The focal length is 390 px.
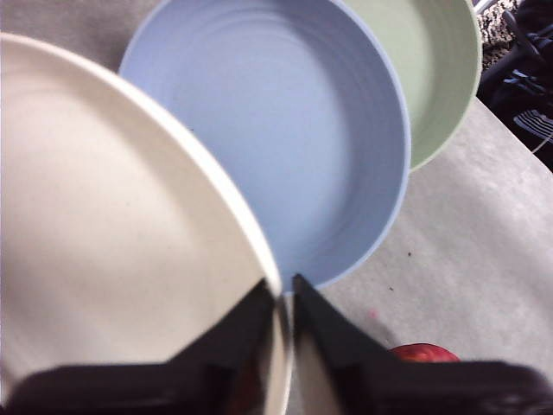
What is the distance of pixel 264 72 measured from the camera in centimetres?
24.1

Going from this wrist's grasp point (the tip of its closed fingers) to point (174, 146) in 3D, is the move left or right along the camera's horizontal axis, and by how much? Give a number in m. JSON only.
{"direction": "left", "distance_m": 0.036}

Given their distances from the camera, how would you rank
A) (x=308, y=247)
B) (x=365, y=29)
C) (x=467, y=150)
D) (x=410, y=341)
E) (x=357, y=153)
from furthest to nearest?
(x=467, y=150) > (x=410, y=341) > (x=308, y=247) > (x=357, y=153) > (x=365, y=29)

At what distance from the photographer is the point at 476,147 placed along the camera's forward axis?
581 mm

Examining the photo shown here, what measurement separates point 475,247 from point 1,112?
47.4cm

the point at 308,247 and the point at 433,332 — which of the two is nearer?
the point at 308,247

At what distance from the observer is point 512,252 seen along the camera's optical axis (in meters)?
0.498

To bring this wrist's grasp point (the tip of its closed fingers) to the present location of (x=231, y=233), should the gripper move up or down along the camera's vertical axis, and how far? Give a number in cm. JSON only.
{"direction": "up", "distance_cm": 1.8}

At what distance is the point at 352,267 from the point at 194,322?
0.111m

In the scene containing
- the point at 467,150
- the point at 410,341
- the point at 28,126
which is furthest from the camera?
the point at 467,150

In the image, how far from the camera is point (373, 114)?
210 mm

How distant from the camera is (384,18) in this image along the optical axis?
0.322 meters

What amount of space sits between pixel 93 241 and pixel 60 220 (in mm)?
16

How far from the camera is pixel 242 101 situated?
0.253m

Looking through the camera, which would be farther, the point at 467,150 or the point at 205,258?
the point at 467,150

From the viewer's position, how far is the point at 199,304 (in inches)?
6.11

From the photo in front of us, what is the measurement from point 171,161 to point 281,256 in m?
0.145

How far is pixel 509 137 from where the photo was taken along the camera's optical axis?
641 mm

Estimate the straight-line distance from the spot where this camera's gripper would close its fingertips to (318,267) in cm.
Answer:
12.3

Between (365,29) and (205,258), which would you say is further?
(365,29)

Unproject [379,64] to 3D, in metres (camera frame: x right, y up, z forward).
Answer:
(0.048, 0.071, 0.194)

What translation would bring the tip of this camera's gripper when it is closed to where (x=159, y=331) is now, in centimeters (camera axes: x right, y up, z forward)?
(-5.1, -2.4, 3.1)

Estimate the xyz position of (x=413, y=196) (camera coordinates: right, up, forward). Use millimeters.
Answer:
(155, 14, 465)

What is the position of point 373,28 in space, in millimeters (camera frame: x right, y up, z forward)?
(75, 149, 327)

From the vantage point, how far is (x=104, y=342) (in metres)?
0.170

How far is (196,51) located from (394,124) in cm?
13.2
